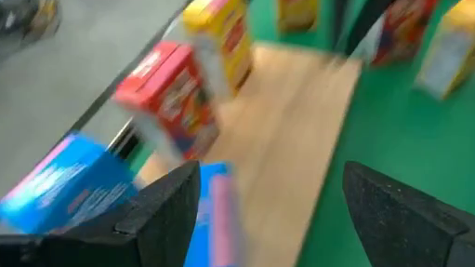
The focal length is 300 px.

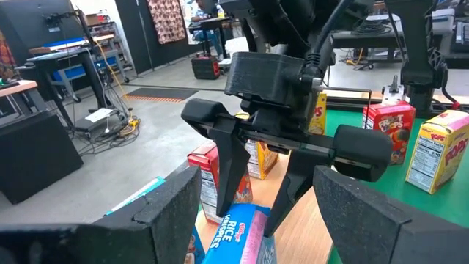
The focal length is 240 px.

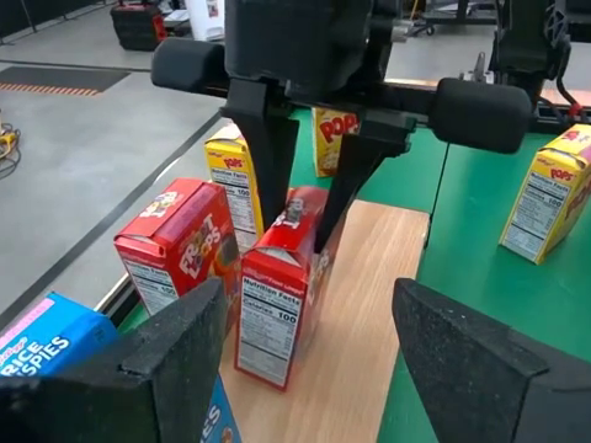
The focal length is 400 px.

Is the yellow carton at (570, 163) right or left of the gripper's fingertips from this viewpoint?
right
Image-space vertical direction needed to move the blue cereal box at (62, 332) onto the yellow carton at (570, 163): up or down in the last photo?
up
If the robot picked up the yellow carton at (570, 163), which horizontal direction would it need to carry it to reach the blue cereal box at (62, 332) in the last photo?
left
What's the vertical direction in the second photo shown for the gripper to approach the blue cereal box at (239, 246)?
down
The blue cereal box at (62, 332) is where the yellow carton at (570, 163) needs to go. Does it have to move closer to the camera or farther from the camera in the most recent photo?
closer
